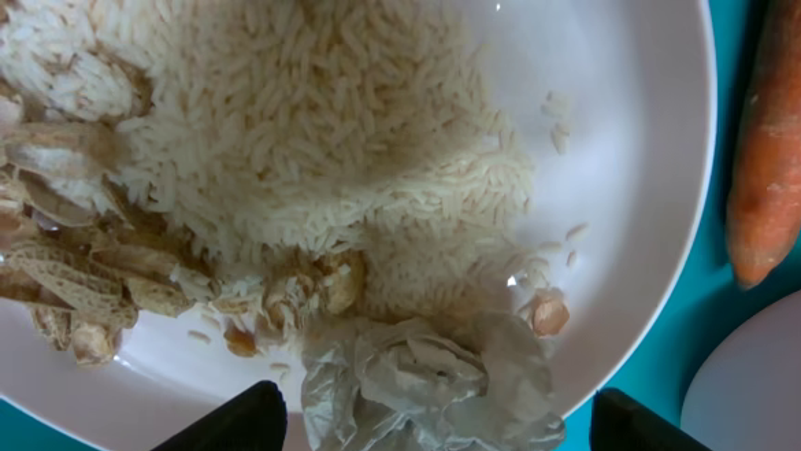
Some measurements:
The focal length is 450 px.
[request] If the hand sits mid-frame, which side of it, right or left, has less room to spare because of the bowl at (793, 398)?
[reply] right
[request] Which way should the gripper drift, left or right, to bump into the carrot at (793, 124)?
[reply] right
